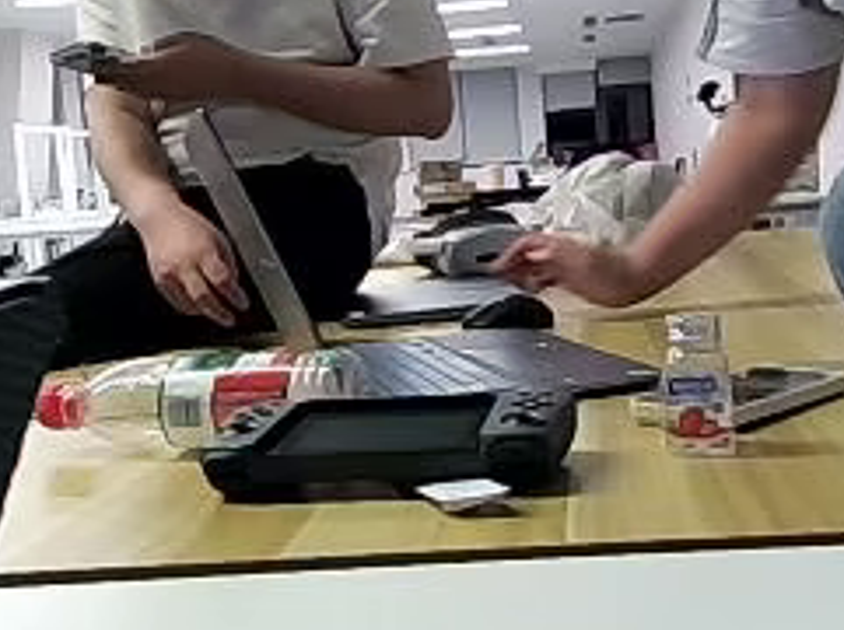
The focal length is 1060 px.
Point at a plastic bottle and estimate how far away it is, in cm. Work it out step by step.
Location: (176, 397)
Endpoints: (197, 351), (197, 449)
Size in pixels = 449 - 351 = 98 px
Actual size ≈ 6.5 cm
Depth = focal length * actual size / size in pixels = 1060 * 6.5 / 98 = 70.3 cm
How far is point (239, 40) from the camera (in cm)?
134.9
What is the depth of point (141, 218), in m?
1.221
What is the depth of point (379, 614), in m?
0.418
